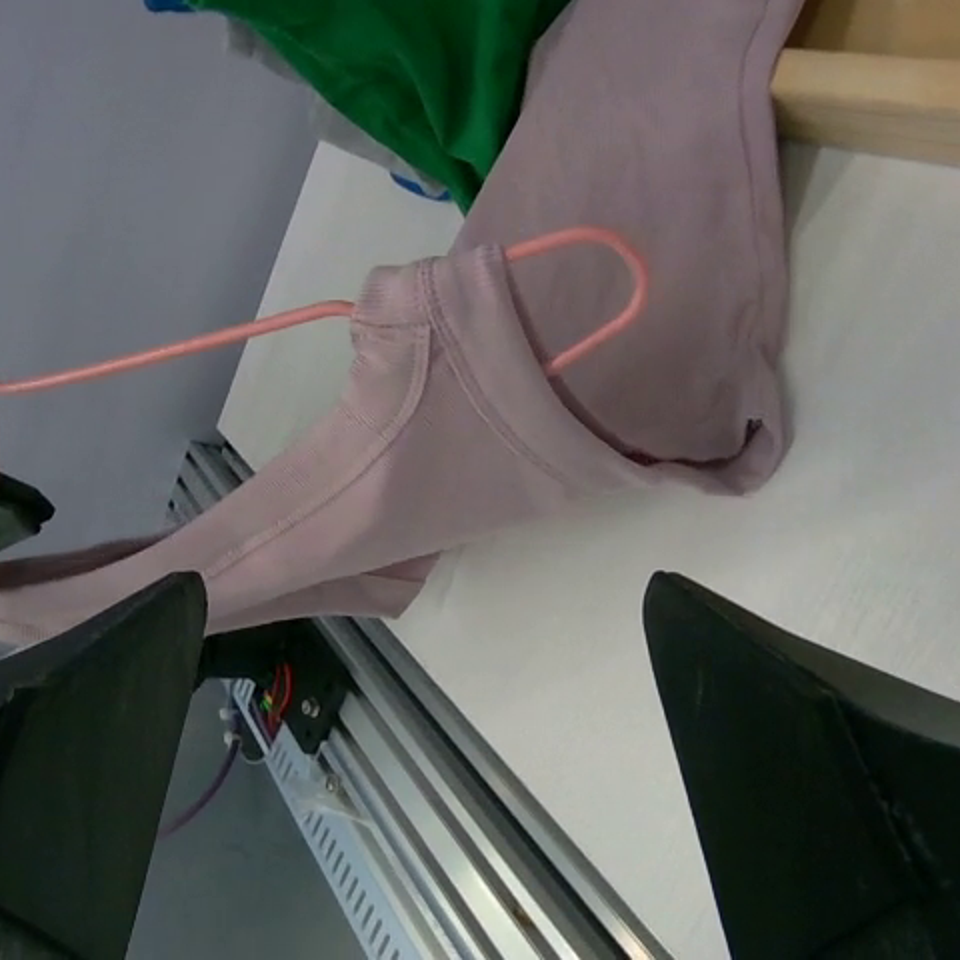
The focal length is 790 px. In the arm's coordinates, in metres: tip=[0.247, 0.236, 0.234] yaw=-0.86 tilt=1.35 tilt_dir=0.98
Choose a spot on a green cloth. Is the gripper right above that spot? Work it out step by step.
Green cloth: at (427, 75)
Spot straight below the gripper: (895, 674)
Gap right in the image ~ -0.110 m
Gap up in the image ~ 0.294 m
Image right, in the arm's axes = (cos(yaw), sin(yaw)) = (cos(-0.86), sin(-0.86)) = (0.652, -0.758)
Image up, in the arm's axes = (-sin(yaw), cos(yaw)) = (0.758, 0.652)
Move = gap right * image right + gap up * image up = -0.110 * (0.652, -0.758) + 0.294 * (0.758, 0.652) = (0.151, 0.275) m
Target = tip + move = (0.247, 0.236) + (0.151, 0.275) = (0.398, 0.511) m
Length of the move = sqrt(0.151**2 + 0.275**2) = 0.314 m
Lined up (within 0.02 m)? 0.314 >= 0.02, so no
